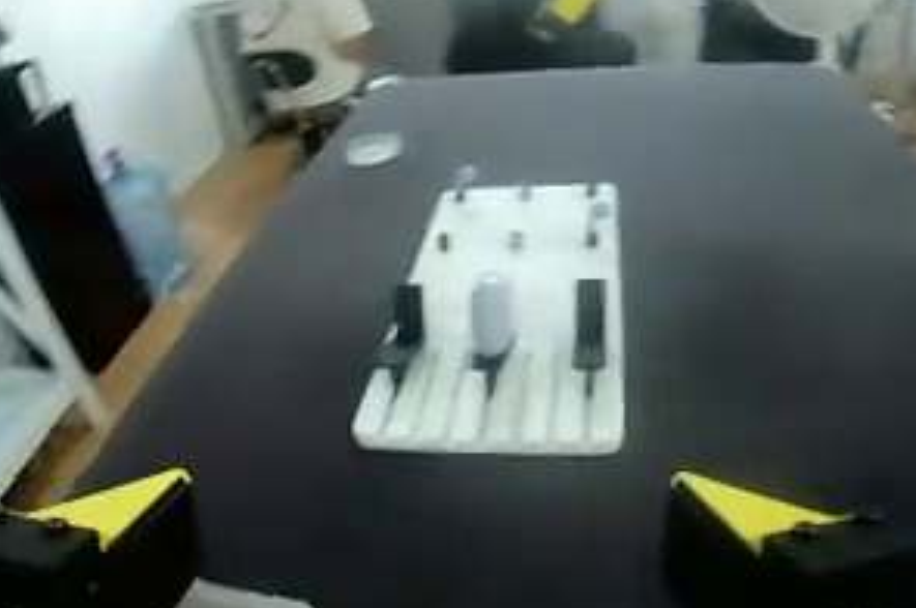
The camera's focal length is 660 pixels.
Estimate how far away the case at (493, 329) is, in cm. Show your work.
Physical span ≈ 5.6 cm
Edge pixels: (493, 274), (493, 367)
Apparent span = 367 − 274 = 93 px
Distance = focal length × physical span ÷ apparent span = 660 × 5.6 ÷ 93 = 39.7 cm
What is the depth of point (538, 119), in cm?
75.1
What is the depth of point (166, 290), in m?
1.956
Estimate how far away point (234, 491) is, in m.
0.359
